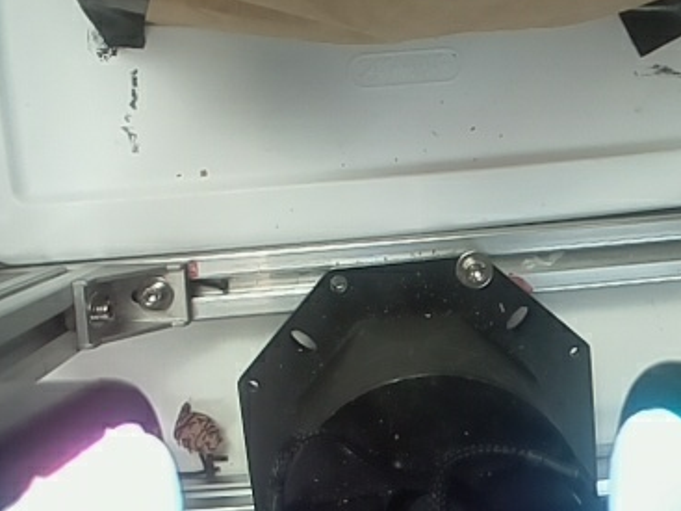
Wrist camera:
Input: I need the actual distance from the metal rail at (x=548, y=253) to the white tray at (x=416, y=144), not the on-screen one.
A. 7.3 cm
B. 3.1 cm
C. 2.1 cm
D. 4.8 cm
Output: A.
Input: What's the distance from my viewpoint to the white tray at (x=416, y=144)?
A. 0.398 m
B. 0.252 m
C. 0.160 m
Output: B.
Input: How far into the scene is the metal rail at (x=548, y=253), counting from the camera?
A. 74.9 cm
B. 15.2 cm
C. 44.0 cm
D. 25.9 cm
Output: D.
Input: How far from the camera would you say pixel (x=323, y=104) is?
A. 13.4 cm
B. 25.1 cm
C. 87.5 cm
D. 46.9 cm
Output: B.
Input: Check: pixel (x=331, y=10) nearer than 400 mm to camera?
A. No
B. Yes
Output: B.
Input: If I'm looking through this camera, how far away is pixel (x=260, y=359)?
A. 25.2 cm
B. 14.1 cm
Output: A.
